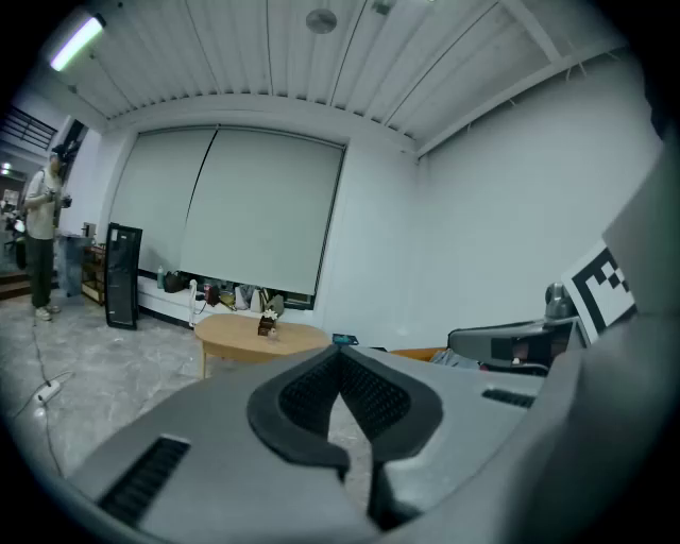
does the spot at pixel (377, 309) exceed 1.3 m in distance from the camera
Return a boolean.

True

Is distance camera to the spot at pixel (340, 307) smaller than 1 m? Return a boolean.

False

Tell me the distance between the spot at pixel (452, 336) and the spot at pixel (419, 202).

Approximately 2.26 m.

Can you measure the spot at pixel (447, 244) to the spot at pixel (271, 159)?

The distance is about 2.26 m.

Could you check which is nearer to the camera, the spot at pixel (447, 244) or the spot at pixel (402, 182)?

The closer one is the spot at pixel (447, 244).

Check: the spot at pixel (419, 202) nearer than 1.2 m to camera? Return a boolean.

False

